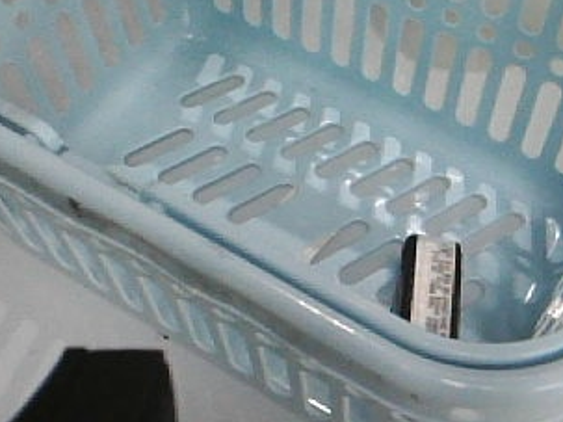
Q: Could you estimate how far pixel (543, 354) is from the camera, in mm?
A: Depth: 230 millimetres.
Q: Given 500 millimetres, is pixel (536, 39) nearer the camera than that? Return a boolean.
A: True
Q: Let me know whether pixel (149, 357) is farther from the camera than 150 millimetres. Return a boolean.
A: False
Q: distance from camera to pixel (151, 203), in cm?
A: The depth is 26.0 centimetres.
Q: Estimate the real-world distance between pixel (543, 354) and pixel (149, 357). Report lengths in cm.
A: About 14.6 centimetres.
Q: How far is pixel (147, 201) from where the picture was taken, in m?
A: The depth is 0.261 metres.
